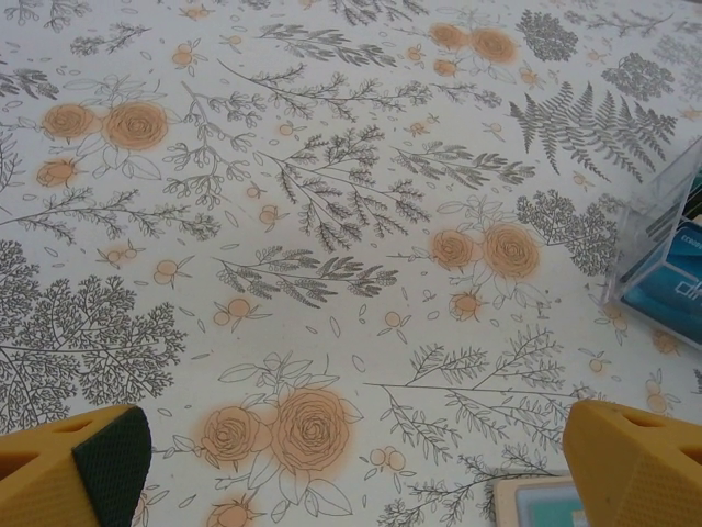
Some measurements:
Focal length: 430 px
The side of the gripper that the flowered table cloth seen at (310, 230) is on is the left.
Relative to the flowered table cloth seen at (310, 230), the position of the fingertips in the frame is lower.
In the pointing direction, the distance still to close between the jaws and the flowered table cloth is 18.6cm.
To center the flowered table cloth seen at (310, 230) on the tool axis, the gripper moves 2.6cm left and 2.6cm down.
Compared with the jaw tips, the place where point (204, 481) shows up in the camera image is lower.
